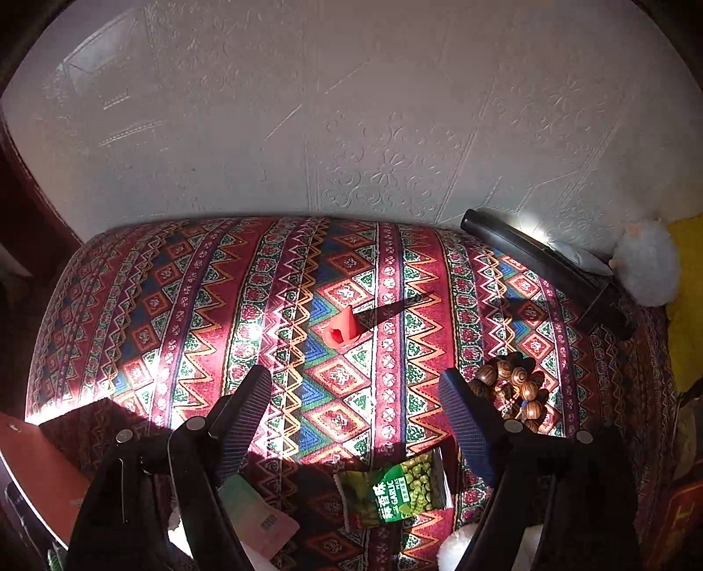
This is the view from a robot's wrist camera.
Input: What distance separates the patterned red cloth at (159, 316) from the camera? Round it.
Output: 0.24 m
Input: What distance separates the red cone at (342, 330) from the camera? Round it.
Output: 0.23 m
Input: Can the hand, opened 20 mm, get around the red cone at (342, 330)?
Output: No
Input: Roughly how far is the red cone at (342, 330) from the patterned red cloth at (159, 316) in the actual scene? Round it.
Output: 0.20 m
